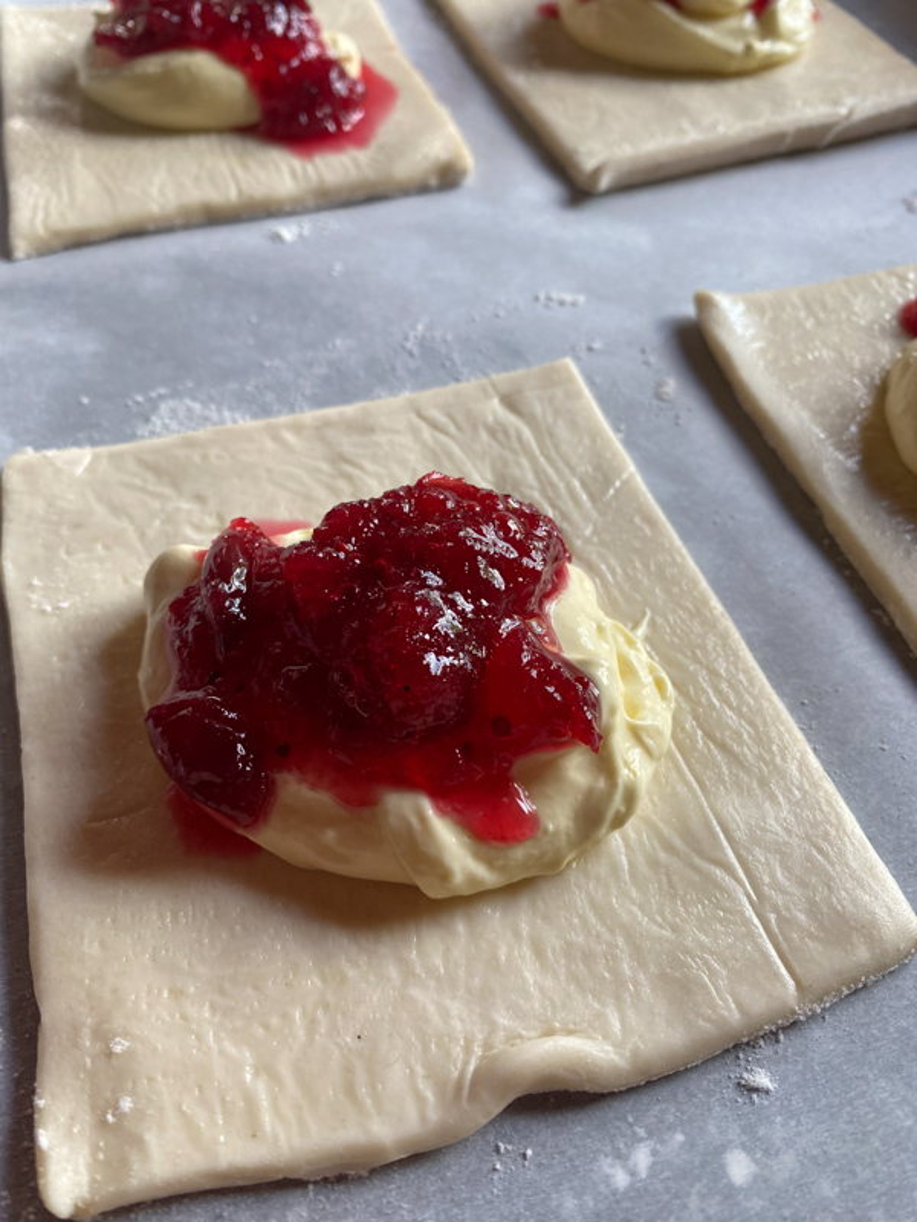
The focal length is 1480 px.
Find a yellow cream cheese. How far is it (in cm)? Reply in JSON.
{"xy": [414, 821], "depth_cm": 15.6}
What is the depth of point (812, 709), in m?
0.19
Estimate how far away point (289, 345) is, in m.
0.23
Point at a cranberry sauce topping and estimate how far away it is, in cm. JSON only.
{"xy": [376, 659], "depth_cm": 15.3}
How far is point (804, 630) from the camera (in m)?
0.20
